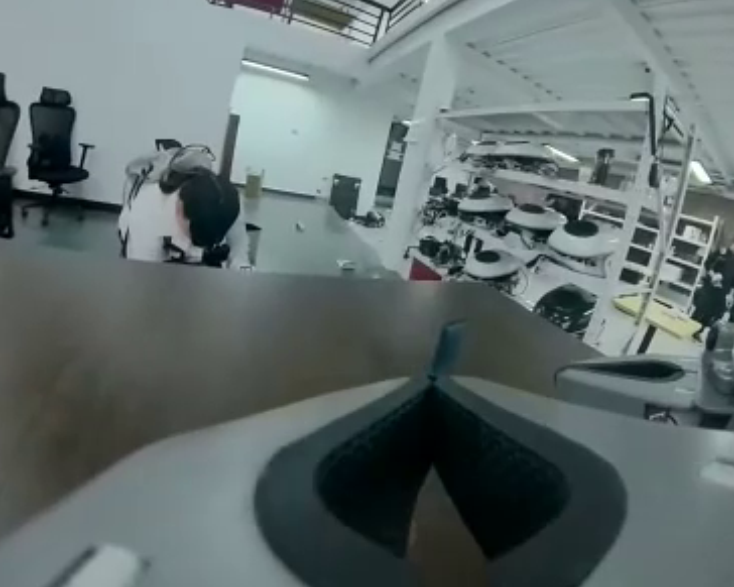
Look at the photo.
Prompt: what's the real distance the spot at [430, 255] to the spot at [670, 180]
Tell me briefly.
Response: roughly 1.79 m

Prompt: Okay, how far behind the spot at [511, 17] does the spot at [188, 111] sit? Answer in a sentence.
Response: I'd say 1.16 m.

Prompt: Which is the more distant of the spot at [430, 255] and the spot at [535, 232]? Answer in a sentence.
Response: That's the spot at [430, 255].

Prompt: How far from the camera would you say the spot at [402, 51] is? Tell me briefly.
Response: About 2.86 m.

